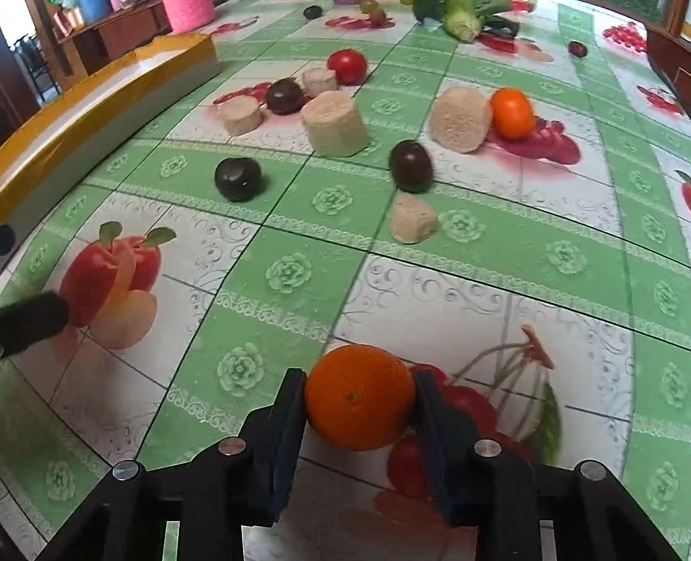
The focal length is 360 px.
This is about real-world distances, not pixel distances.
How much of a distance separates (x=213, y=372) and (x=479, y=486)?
4.45 inches

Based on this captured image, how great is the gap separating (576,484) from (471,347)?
8.0 centimetres

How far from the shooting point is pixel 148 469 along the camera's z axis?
11.9cm

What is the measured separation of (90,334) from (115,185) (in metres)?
0.12

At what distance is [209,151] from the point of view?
8.97 inches

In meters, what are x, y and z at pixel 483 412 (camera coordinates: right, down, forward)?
(0.051, 0.050, 0.122)

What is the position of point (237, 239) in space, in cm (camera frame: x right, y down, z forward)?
(-5.5, -2.1, 17.8)

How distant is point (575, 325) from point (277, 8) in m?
0.59

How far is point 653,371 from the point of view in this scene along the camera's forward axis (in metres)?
0.12

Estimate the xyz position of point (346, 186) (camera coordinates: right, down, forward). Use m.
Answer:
(0.001, -0.052, 0.195)

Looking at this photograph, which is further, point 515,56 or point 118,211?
point 515,56

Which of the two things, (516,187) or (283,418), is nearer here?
(283,418)

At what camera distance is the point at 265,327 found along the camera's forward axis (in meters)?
0.15

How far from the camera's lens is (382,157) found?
20.6 cm

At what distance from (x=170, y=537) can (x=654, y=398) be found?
21.6 cm

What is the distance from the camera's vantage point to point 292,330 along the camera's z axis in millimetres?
148

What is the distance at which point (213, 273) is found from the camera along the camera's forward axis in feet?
0.55

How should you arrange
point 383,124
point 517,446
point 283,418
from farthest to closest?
point 383,124 → point 517,446 → point 283,418

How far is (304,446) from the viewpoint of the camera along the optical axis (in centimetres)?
12.3

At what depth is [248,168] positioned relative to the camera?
0.601 ft

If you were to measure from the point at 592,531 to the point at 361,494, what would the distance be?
8.4cm

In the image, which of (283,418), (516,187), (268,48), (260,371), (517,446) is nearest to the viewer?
(283,418)
